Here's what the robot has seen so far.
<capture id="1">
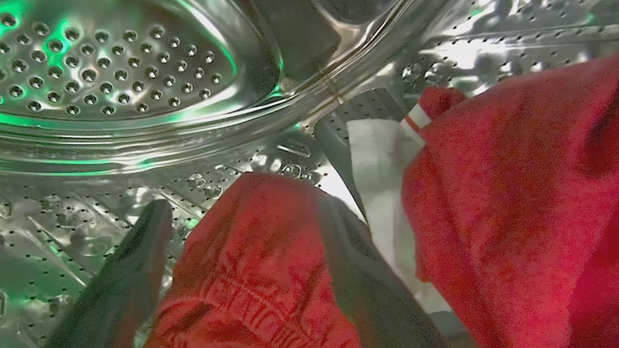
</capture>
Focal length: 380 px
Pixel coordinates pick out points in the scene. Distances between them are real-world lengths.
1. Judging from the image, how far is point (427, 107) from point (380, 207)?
3 in
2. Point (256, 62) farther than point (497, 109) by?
5 in
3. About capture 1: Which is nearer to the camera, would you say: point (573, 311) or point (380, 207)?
Point (573, 311)
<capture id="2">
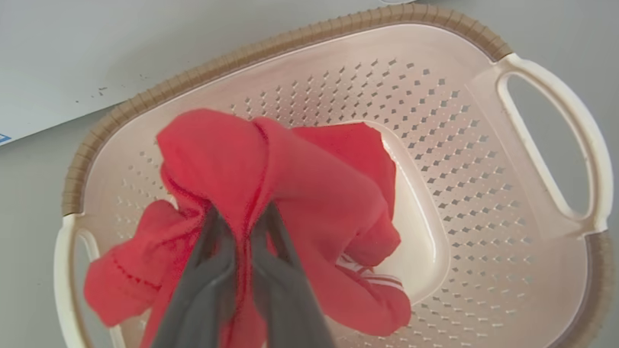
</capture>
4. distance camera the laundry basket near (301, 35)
10 in
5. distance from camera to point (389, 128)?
15 in
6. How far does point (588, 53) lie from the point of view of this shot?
17 in
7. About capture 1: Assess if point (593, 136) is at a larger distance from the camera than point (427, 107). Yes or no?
No
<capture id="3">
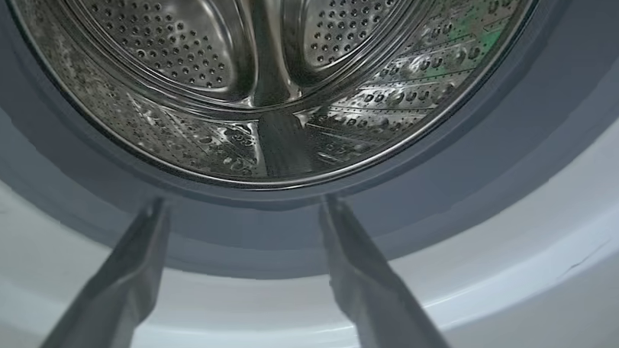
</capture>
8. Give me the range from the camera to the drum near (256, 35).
21 in
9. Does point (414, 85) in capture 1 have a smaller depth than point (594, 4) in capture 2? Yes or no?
Yes
